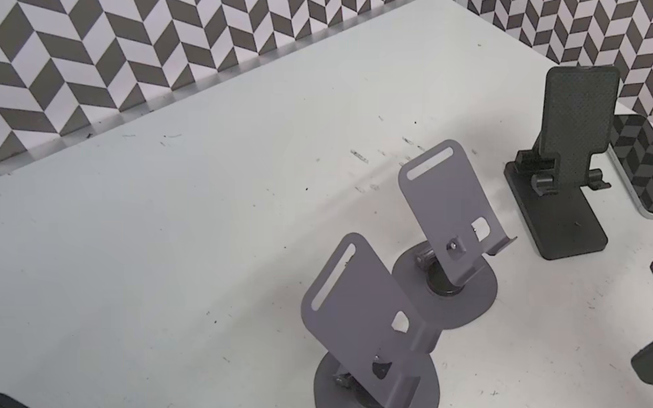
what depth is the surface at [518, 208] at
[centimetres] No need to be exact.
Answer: About 40 cm from the camera.
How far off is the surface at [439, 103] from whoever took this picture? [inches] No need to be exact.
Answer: The depth is 20 in.
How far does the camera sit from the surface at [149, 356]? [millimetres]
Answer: I'd estimate 347 mm.
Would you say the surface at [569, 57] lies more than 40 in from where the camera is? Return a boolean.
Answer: False
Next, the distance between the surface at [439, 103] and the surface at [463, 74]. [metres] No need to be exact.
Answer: They're about 0.06 m apart.
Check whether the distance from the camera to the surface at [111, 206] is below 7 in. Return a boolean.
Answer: False
